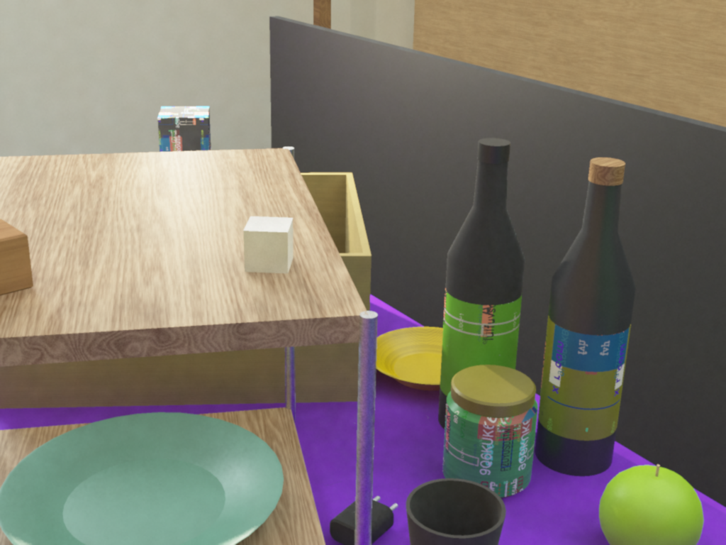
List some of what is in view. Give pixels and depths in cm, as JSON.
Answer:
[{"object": "block", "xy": [268, 245], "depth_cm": 62.2}, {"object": "bottle", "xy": [483, 277], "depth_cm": 93.3}]

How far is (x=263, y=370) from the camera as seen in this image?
1.044 m

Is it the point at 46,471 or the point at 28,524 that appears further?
the point at 46,471

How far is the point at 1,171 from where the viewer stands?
2.710ft

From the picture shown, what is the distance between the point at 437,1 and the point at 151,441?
4520 millimetres

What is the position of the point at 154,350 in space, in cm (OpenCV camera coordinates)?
(-11.8, 4.4, 55.5)

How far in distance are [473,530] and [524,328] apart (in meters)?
0.749

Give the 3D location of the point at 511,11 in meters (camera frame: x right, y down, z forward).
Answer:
(0.721, -1.265, 4.759)

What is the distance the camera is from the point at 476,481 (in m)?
0.893

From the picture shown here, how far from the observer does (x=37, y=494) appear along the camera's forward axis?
0.847 meters

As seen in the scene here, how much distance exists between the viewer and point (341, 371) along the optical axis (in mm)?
1052

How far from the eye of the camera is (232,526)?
810 mm

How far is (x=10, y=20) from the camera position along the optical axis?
390.9 cm

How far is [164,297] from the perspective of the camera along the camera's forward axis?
58.9 cm

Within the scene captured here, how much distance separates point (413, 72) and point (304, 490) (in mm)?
910

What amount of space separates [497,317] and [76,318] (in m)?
0.489

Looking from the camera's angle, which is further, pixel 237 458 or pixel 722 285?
pixel 722 285

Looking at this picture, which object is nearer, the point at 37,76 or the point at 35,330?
the point at 35,330
